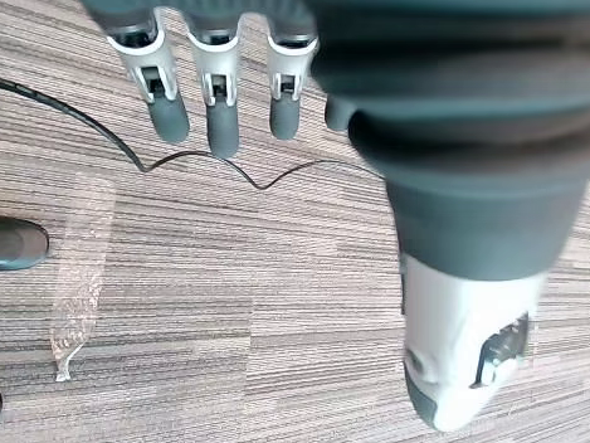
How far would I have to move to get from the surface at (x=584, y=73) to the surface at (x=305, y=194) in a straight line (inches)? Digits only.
26.9
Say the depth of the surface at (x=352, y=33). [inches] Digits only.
2.1
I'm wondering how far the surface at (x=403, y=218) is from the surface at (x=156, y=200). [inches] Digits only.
22.7
